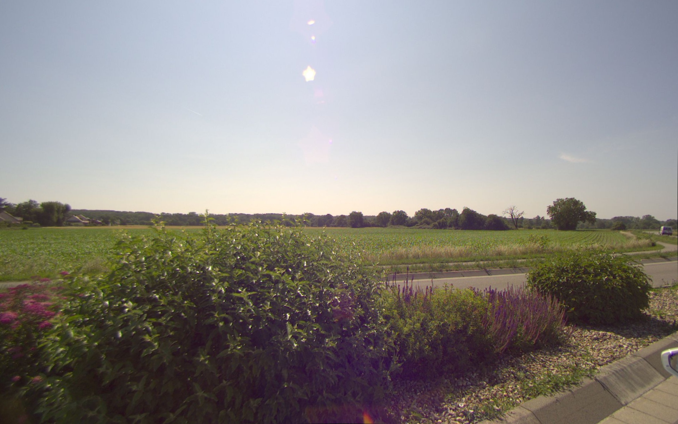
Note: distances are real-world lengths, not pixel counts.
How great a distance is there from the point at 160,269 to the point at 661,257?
21.2m

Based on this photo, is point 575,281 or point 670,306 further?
point 670,306

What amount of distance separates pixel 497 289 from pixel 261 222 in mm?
6918

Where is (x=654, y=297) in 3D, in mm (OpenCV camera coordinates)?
(5807, 1480, 6449)

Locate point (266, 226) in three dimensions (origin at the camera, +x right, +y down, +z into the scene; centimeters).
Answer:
(-54, 8, 248)

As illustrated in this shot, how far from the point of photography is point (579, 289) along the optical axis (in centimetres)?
500

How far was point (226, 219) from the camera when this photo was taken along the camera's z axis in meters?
2.47

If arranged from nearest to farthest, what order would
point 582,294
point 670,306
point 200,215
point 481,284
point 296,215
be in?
point 200,215
point 296,215
point 582,294
point 670,306
point 481,284

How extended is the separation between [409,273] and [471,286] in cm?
223

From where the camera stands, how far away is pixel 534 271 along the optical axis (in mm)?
5614

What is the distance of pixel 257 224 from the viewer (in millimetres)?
2430

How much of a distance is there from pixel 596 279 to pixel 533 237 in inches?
712

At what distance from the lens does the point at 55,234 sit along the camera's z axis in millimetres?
46471

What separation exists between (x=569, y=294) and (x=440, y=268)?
5.65 metres

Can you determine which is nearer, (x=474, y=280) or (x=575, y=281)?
(x=575, y=281)

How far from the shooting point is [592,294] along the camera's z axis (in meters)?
4.91

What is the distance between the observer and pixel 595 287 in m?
4.93

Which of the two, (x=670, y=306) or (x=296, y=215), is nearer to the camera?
(x=296, y=215)

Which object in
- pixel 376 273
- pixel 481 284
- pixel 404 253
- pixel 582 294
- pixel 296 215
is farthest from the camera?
pixel 404 253

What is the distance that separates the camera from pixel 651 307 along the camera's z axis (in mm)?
5625

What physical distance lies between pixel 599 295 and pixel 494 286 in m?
3.37

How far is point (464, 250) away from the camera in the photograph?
672 inches

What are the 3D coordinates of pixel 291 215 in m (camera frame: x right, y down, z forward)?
(-0.43, 0.01, 2.97)
